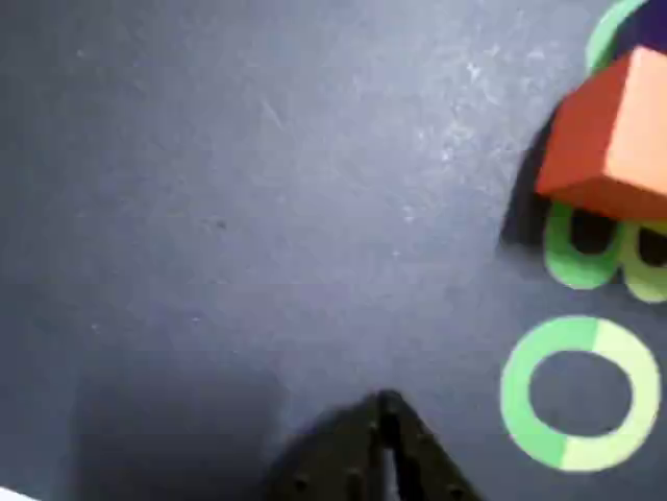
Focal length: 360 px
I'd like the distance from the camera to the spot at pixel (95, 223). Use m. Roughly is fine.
Maybe 0.09 m.
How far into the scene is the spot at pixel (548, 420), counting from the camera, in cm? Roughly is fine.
10 cm.
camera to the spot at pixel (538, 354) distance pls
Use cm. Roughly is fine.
Looks like 10 cm.
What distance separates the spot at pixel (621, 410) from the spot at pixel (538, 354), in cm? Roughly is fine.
3 cm or so.
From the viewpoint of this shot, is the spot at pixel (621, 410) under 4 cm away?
no
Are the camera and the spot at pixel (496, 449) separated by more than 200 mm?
no
